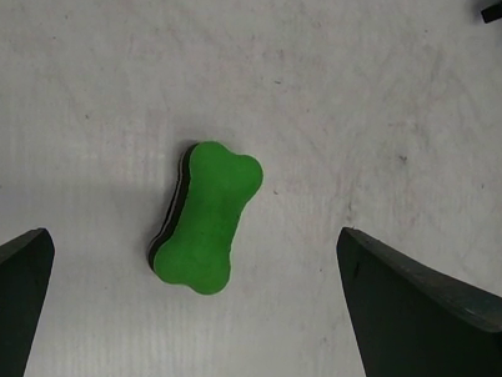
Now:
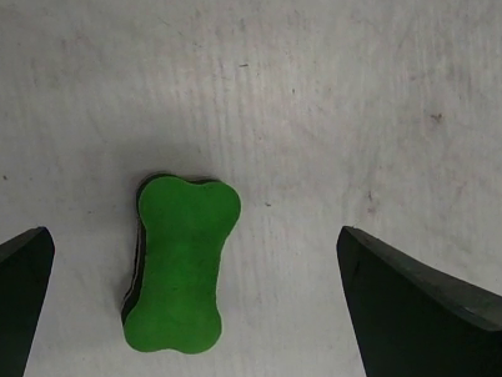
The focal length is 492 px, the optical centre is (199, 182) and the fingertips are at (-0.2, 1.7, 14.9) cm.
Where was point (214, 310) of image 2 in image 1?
[227, 260]
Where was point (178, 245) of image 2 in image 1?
[212, 197]
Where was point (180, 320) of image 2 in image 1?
[200, 261]
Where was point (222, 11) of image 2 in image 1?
[270, 41]
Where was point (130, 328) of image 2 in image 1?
[159, 259]
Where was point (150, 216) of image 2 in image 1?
[196, 168]
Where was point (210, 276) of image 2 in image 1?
[230, 230]
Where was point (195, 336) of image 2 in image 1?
[208, 278]
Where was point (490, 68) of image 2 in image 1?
[442, 133]
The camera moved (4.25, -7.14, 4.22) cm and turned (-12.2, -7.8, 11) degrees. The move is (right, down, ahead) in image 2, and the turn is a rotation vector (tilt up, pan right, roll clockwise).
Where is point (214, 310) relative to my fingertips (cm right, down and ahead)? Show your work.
In image 1: (227, 260)
Lens distortion: small
With the camera's turn undone = (227, 260) rotated by (12.2, 7.8, -11) degrees = (299, 142)
Disparity in y = 142 − 310 = -168 px
Pixels from centre = 142 − 182 = -40 px
Depth = (focal length × move down − pixels from centre × move ahead) / disparity = (492 × (-7.14) − (-40) × 4.22) / (-168) = (-3512.88 − (-168.8)) / (-168) = -3344.08 / (-168) = 19.9 cm
Right of the camera = (x − centre x) × depth / focal length = (214 − 199) × 19.9 / 492 = 0.6 cm
Down from the camera = (y − centre y) × depth / focal length = (310 − 182) × 19.9 / 492 = 5.2 cm
Offset = (right, down, depth) − fingertips = (0.6, 5.2, 19.9) − (-0.2, 1.7, 14.9) = (0.8, 3.5, 5.0) cm
Is that point where the fingertips would close? no
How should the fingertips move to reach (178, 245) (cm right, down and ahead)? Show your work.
In image 1: (212, 197)
Lens distortion: small
With the camera's turn undone = (212, 197) rotated by (12.2, 7.8, -11) degrees = (273, 82)
Disparity in y = 82 − 245 = -163 px
Pixels from centre = 82 − 182 = -100 px
Depth = (focal length × move down − pixels from centre × move ahead) / disparity = (492 × (-7.14) − (-100) × 4.22) / (-163) = (-3512.88 − (-422)) / (-163) = -3090.88 / (-163) = 19.0 cm
Right of the camera = (x − centre x) × depth / focal length = (178 − 199) × 19.0 / 492 = -0.8 cm
Down from the camera = (y − centre y) × depth / focal length = (245 − 182) × 19.0 / 492 = 2.4 cm
Offset = (right, down, depth) − fingertips = (-0.8, 2.4, 19.0) − (-0.2, 1.7, 14.9) = (-0.6, 0.7, 4.1) cm
Is that point where the fingertips would close? no
